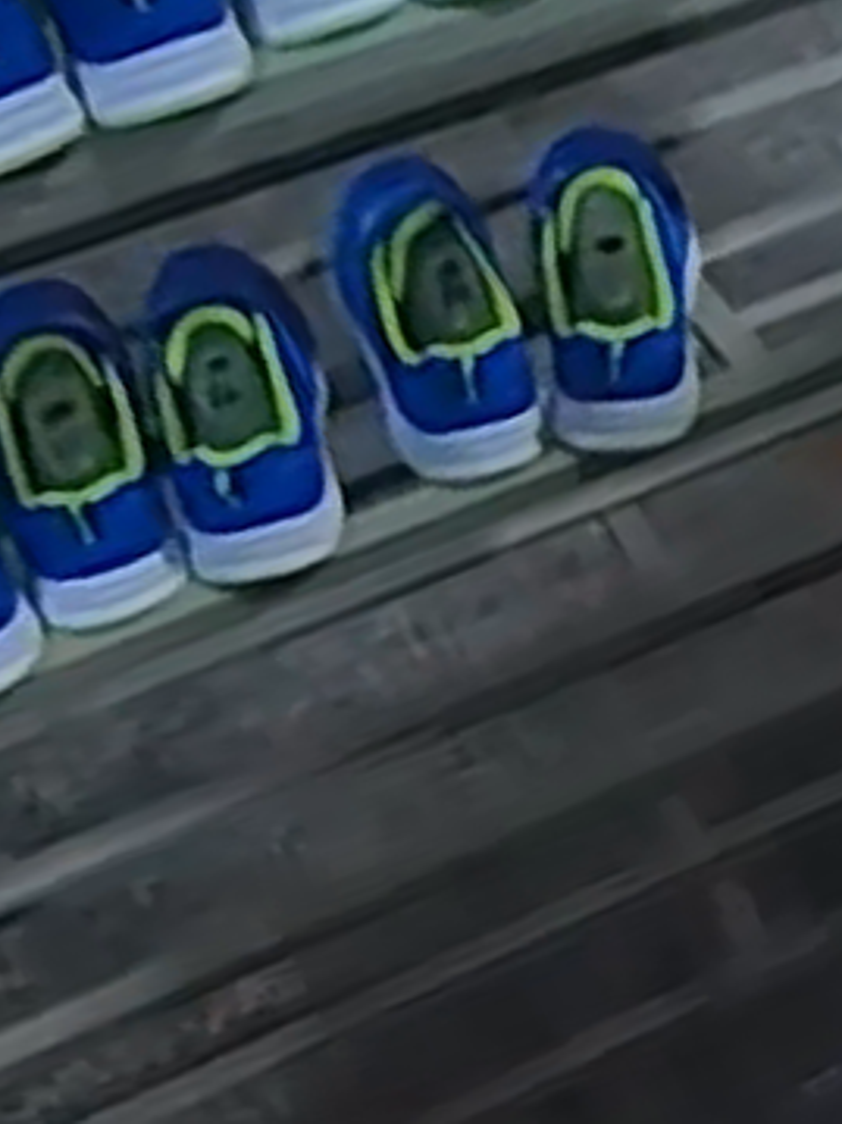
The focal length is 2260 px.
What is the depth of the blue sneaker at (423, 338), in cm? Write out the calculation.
Opposite edges: (376, 162), (492, 477)
Actual size parallel to the image plane: about 14.8 cm
Size in pixels = sqrt((492 - 376)^2 + (477 - 162)^2) = 336 px
Distance = focal length * actual size / size in pixels = 2260 * 14.8 / 336 = 99.5 cm
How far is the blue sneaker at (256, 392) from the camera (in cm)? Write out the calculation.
Opposite edges: (210, 242), (273, 580)
Actual size parallel to the image plane: about 14.8 cm
Size in pixels = sqrt((273 - 210)^2 + (580 - 242)^2) = 344 px
Distance = focal length * actual size / size in pixels = 2260 * 14.8 / 344 = 97.2 cm
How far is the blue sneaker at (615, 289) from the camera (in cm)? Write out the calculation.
Opposite edges: (596, 124), (632, 452)
Actual size parallel to the image plane: about 14.8 cm
Size in pixels = sqrt((632 - 596)^2 + (452 - 124)^2) = 330 px
Distance = focal length * actual size / size in pixels = 2260 * 14.8 / 330 = 101.4 cm
